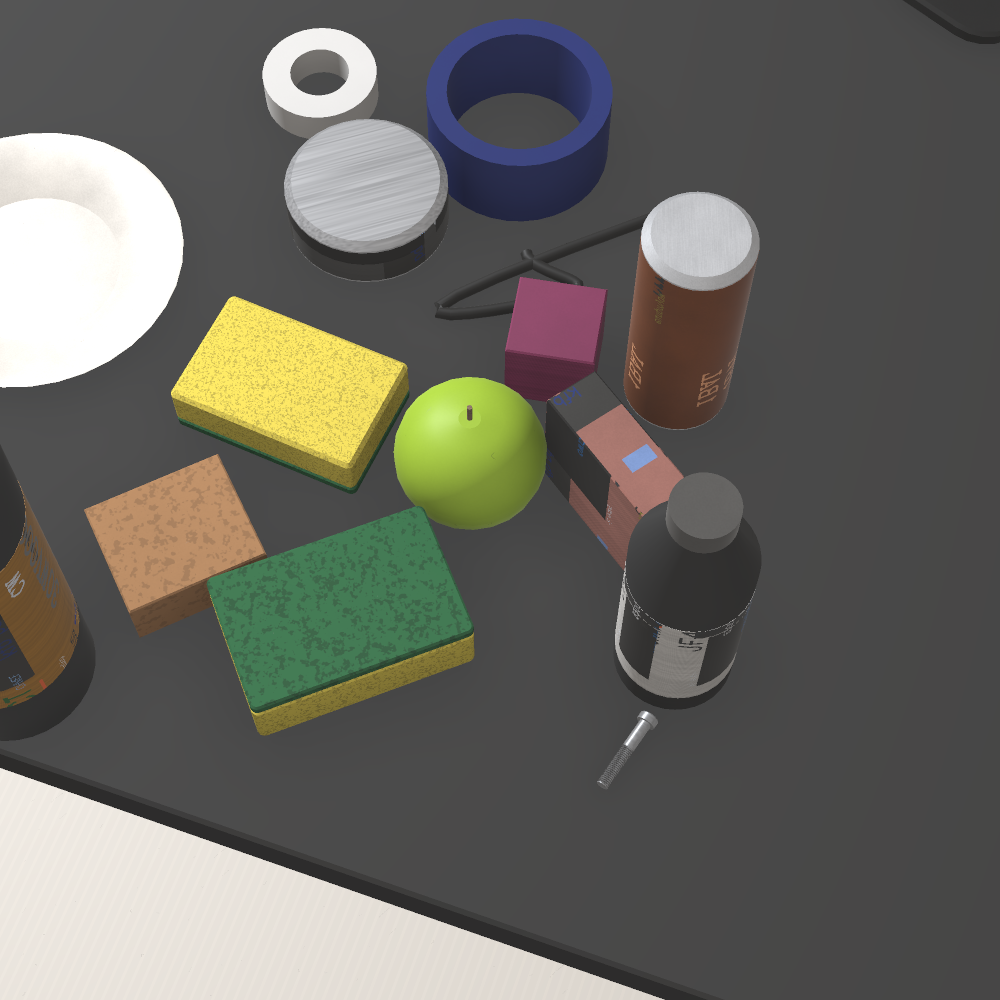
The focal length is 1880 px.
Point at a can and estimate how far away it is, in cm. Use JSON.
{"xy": [688, 308], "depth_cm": 84.0}
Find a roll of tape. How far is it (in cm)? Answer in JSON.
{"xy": [313, 59], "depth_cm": 103.6}
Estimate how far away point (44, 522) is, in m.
0.918
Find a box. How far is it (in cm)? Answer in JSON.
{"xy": [174, 542], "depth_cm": 88.0}
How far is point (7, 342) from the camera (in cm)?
95.8
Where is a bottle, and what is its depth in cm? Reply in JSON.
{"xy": [686, 594], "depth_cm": 77.3}
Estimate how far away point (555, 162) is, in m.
0.961
